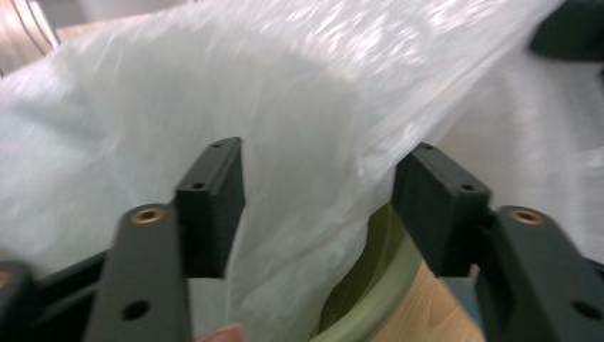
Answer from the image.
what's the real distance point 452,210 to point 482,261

The distance separating point 452,210 and point 482,261 is roughly 1.4 centimetres.

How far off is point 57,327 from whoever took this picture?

Relative to the camera, point 57,327 sits at a depth of 6.2 centimetres.

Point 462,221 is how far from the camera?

Point 462,221 has a depth from the camera of 7.6 centimetres.

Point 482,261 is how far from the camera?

Point 482,261 appears at a camera distance of 7.3 centimetres.

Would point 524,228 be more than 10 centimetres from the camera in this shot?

no

